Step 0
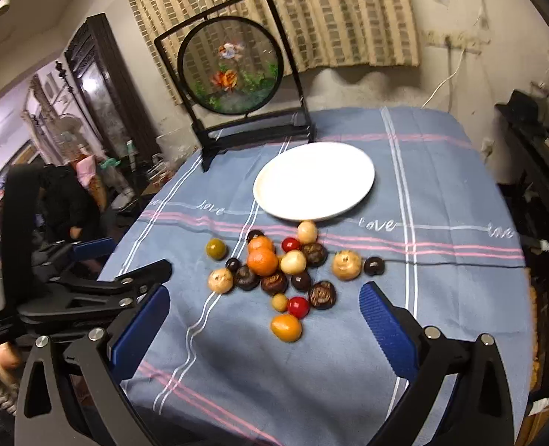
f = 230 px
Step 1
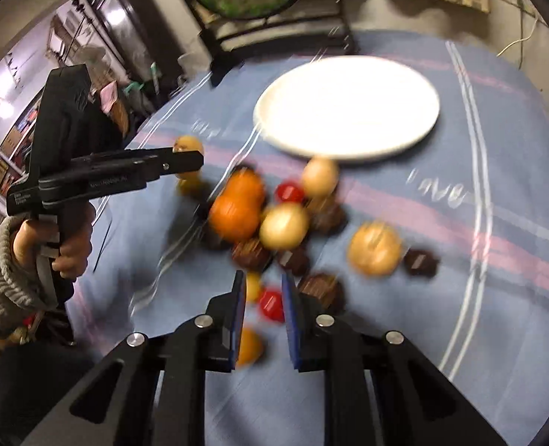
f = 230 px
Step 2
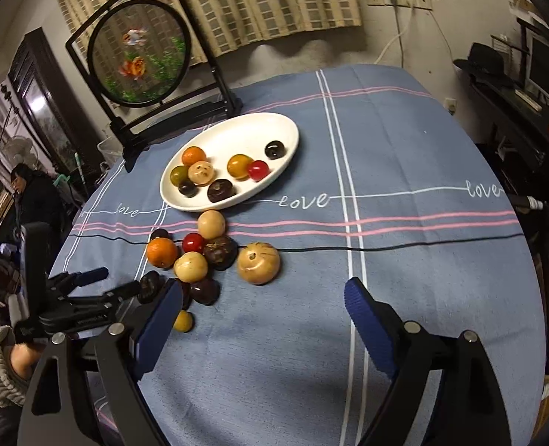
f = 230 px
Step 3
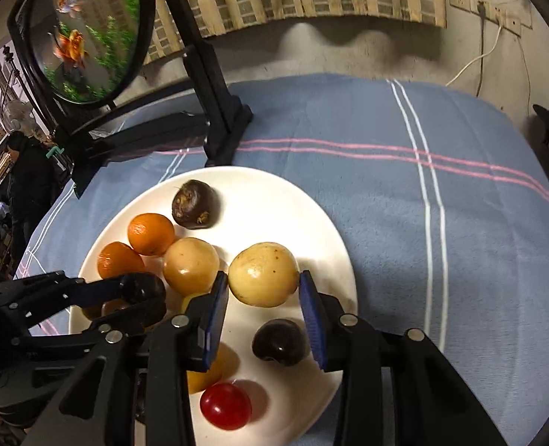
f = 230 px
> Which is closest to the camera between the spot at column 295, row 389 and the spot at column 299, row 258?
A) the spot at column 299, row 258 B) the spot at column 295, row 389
B)
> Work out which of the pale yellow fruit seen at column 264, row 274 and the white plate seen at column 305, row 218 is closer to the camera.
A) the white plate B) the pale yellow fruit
B)
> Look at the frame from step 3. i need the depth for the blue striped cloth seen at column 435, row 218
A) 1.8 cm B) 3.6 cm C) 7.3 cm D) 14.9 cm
D)
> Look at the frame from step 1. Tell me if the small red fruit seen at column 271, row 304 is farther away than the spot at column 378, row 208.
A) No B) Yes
A)
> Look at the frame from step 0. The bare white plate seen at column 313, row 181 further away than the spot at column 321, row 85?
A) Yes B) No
B)
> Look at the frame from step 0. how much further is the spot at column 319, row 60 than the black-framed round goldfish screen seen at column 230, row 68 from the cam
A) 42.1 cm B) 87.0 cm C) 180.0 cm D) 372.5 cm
A)
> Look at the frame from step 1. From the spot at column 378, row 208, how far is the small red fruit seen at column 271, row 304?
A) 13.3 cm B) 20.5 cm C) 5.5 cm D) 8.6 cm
A)
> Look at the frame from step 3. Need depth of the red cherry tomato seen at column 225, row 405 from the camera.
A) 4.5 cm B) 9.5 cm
B)
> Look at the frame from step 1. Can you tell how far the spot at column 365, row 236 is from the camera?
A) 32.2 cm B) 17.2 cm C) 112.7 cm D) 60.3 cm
B)
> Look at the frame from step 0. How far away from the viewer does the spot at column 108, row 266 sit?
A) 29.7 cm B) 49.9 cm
B)
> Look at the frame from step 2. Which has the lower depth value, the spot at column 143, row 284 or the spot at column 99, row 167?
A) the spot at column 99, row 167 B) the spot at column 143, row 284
B)
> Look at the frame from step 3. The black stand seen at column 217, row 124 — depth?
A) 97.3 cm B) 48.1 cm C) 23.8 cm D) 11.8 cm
C)
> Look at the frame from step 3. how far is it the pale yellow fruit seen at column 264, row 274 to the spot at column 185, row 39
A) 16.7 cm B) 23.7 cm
B)
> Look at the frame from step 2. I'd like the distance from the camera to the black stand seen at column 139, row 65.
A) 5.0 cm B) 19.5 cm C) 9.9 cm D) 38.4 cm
D)
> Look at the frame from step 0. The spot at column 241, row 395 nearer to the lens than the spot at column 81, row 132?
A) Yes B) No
A)
